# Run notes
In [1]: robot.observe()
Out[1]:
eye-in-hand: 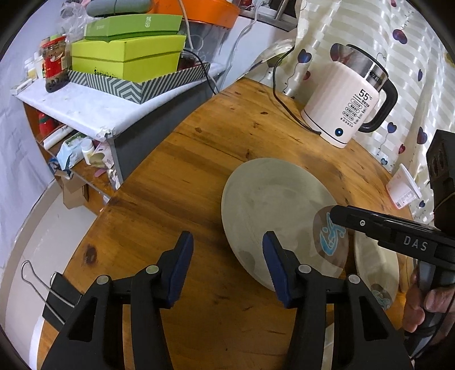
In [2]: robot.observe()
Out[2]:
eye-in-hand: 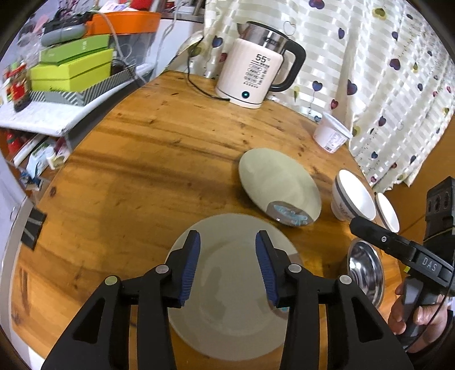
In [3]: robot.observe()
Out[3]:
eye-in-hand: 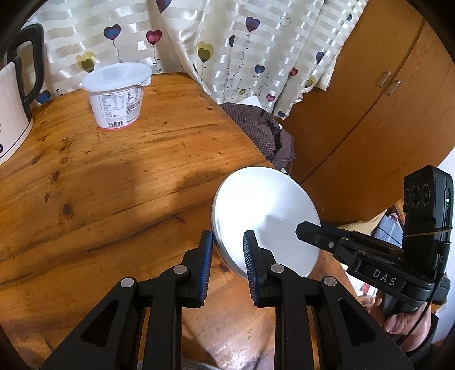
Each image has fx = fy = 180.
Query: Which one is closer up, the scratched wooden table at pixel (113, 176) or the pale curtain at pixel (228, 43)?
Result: Out of the scratched wooden table at pixel (113, 176) and the pale curtain at pixel (228, 43), closest to the camera is the scratched wooden table.
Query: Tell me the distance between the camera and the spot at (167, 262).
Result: The spot at (167, 262) has a depth from the camera of 16.8 cm.
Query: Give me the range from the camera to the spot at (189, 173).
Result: The z-distance from the camera to the spot at (189, 173) is 23.9 cm.
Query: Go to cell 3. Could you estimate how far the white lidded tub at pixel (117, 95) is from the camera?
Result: The white lidded tub at pixel (117, 95) lies at roughly 18.4 cm from the camera.
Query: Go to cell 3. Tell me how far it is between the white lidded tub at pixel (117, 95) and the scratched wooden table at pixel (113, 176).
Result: The scratched wooden table at pixel (113, 176) lies at a distance from the white lidded tub at pixel (117, 95) of about 11.7 cm.
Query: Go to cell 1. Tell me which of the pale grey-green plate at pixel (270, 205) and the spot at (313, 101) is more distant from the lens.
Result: Of the pale grey-green plate at pixel (270, 205) and the spot at (313, 101), the one with the larger depth is the spot at (313, 101).
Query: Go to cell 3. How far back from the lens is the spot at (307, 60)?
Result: The estimated depth of the spot at (307, 60) from the camera is 52.1 cm.
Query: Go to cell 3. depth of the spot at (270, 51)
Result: The camera's distance to the spot at (270, 51) comes out to 53.5 cm.
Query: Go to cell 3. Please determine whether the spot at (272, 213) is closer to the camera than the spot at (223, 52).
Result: yes
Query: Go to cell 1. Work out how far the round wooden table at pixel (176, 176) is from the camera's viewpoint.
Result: Looking through the camera, the round wooden table at pixel (176, 176) is about 16.7 cm away.
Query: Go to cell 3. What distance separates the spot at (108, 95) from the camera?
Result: Relative to the camera, the spot at (108, 95) sits at a depth of 17.5 cm.
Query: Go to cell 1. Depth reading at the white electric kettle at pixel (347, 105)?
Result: The distance from the camera to the white electric kettle at pixel (347, 105) is 26.8 cm.
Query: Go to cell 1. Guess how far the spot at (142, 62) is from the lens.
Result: The spot at (142, 62) lies at roughly 20.7 cm from the camera.
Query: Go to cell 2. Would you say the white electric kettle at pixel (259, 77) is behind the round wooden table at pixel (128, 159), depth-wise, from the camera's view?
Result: yes
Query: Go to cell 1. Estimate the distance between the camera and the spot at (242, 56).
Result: From the lens, the spot at (242, 56) is about 44.9 cm away.
